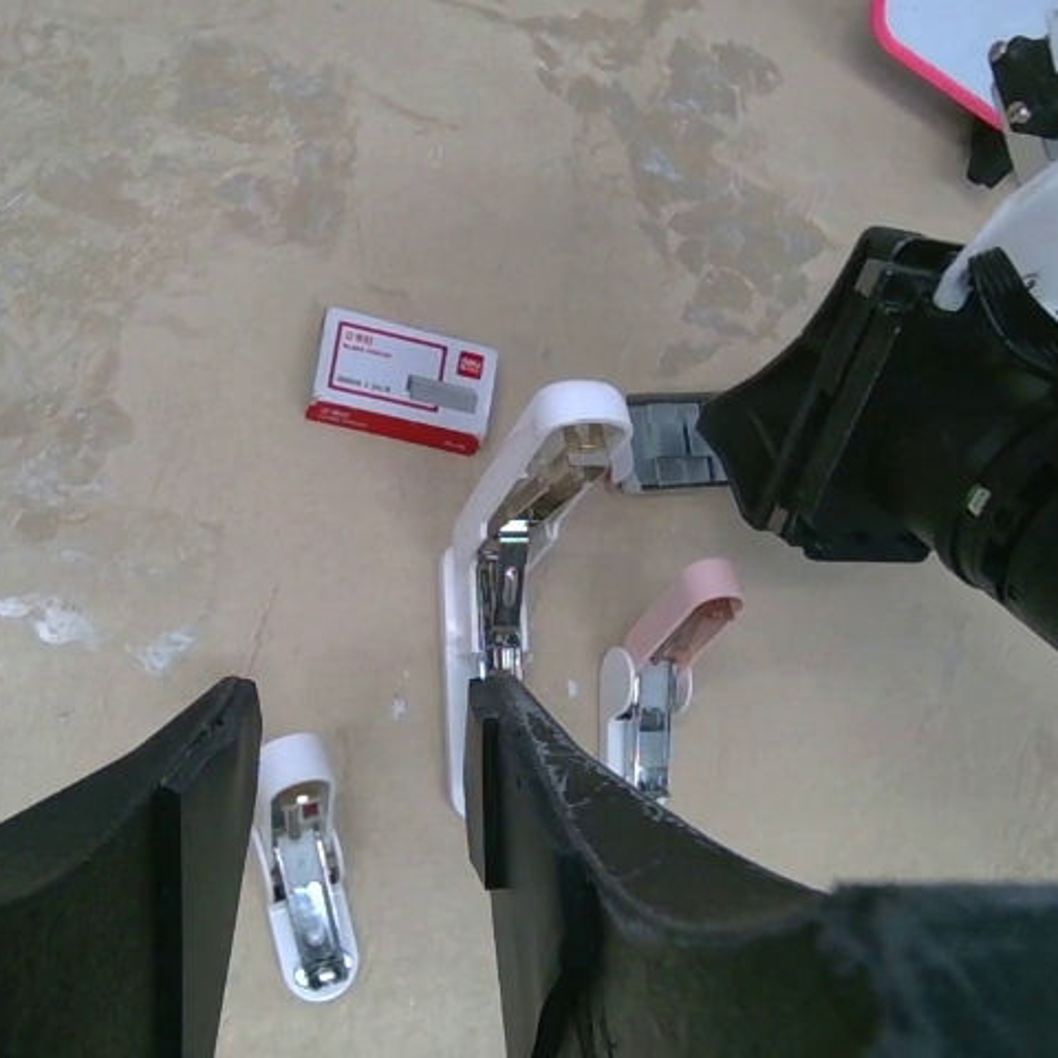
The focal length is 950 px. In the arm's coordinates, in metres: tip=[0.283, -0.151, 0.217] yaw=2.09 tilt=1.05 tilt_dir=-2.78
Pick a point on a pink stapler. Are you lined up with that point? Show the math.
Pink stapler: at (646, 684)
Going straight down, the gripper lands at: (251, 712)
Error right in the image ≈ 0.147 m
Error up in the image ≈ 0.012 m
Image right, in the arm's axes = (cos(yaw), sin(yaw)) = (cos(2.09), sin(2.09)) = (-0.496, 0.868)
Image up, in the arm's axes = (-sin(yaw), cos(yaw)) = (-0.868, -0.496)
Move = error right × image right + error up × image up = 0.147 × (-0.496, 0.868) + 0.012 × (-0.868, -0.496) = (-0.083, 0.122) m
New position = tip + move = (0.283, -0.151) + (-0.083, 0.122) = (0.200, -0.029) m
Length of the move = √((-0.083)² + 0.122²) = 0.148 m
Lined up (within 0.02 m)? 0.148 ≥ 0.02, so no
